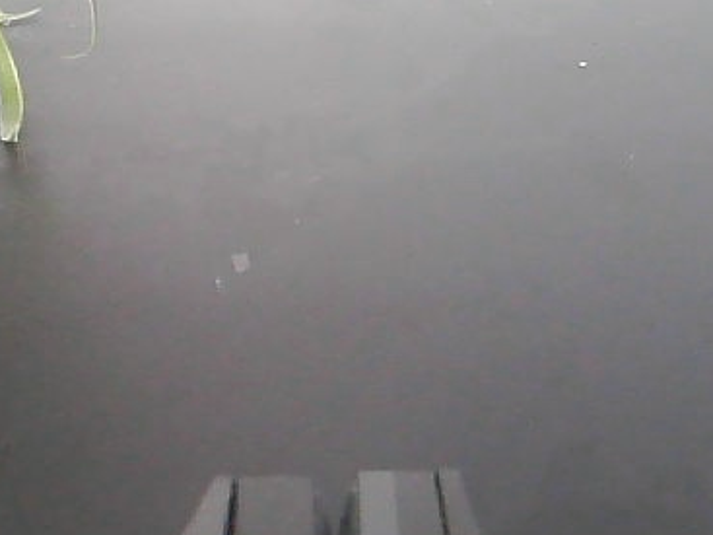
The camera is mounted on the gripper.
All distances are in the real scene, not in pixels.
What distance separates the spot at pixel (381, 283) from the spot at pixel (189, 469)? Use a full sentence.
In the real scene, the spot at pixel (381, 283) and the spot at pixel (189, 469) are separated by 12.3 centimeters, point to point.
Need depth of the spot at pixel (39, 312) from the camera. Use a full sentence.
The spot at pixel (39, 312) appears at a camera distance of 38.2 centimeters.
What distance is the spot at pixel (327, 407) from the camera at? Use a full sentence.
The distance between the lens and the spot at pixel (327, 407) is 33.3 centimeters.
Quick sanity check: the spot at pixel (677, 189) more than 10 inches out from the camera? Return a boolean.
true
